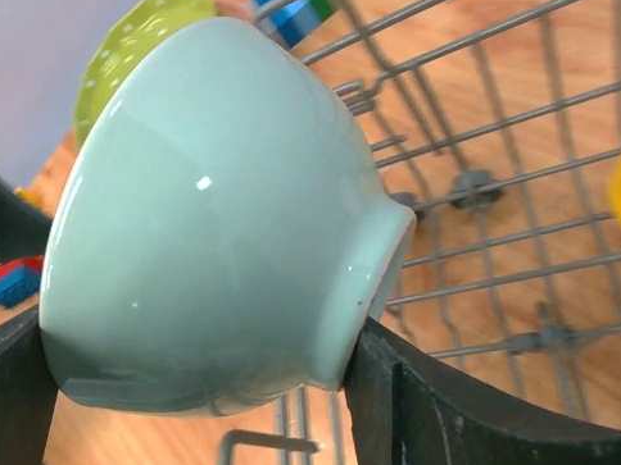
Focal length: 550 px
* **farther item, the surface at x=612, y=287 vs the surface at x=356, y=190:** The surface at x=612, y=287
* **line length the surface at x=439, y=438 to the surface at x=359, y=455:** 5.3 centimeters
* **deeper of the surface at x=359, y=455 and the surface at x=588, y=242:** The surface at x=588, y=242
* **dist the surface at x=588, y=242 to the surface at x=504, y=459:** 34.7 centimeters
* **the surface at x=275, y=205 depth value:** 11.3 centimeters
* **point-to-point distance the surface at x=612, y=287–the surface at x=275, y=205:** 31.0 centimeters
